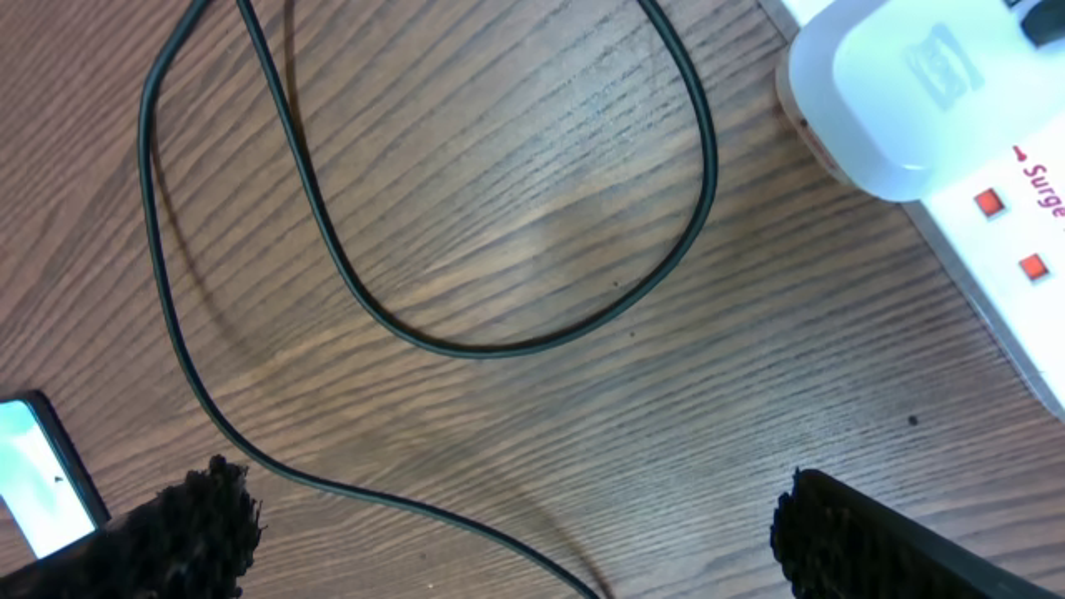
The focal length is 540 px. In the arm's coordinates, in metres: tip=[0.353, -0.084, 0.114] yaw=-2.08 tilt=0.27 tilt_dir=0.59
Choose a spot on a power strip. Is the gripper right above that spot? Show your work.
Power strip: at (1015, 265)
Spot straight below the gripper: (606, 295)
Error right in the image ≈ 0.116 m
Error up in the image ≈ 0.027 m
Image right, in the arm's axes = (cos(yaw), sin(yaw)) = (cos(-2.08), sin(-2.08)) = (-0.487, -0.873)
Image up, in the arm's axes = (-sin(yaw), cos(yaw)) = (0.873, -0.487)
Move = error right · image right + error up · image up = 0.116 · (-0.487, -0.873) + 0.027 · (0.873, -0.487) = (-0.033, -0.114) m
Goal = tip + move = (0.353, -0.084) + (-0.033, -0.114) = (0.320, -0.198) m
Distance to move = √((-0.033)² + (-0.114)²) = 0.119 m
Lined up (within 0.02 m)? 0.119 ≥ 0.02, so no
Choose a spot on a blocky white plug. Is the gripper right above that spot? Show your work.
Blocky white plug: at (901, 92)
Spot straight below the gripper: (606, 295)
Error right in the image ≈ 0.068 m
Error up in the image ≈ 0.070 m
Image right, in the arm's axes = (cos(yaw), sin(yaw)) = (cos(-2.08), sin(-2.08)) = (-0.487, -0.873)
Image up, in the arm's axes = (-sin(yaw), cos(yaw)) = (0.873, -0.487)
Move = error right · image right + error up · image up = 0.068 · (-0.487, -0.873) + 0.070 · (0.873, -0.487) = (0.028, -0.093) m
Goal = tip + move = (0.353, -0.084) + (0.028, -0.093) = (0.381, -0.177) m
Distance to move = √(0.028² + (-0.093)²) = 0.097 m
Lined up (within 0.02 m)? 0.097 ≥ 0.02, so no
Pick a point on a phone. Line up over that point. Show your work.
Phone: at (40, 475)
Spot straight below the gripper: (606, 295)
Error right in the image ≈ -0.334 m
Error up in the image ≈ -0.141 m
Image right, in the arm's axes = (cos(yaw), sin(yaw)) = (cos(-2.08), sin(-2.08)) = (-0.487, -0.873)
Image up, in the arm's axes = (-sin(yaw), cos(yaw)) = (0.873, -0.487)
Move = error right · image right + error up · image up = -0.334 · (-0.487, -0.873) + (-0.141) · (0.873, -0.487) = (0.040, 0.360) m
Goal = tip + move = (0.353, -0.084) + (0.040, 0.360) = (0.393, 0.276) m
Distance to move = √(0.040² + 0.360²) = 0.362 m
Already lined up (within 0.02 m)? 0.362 ≥ 0.02, so no
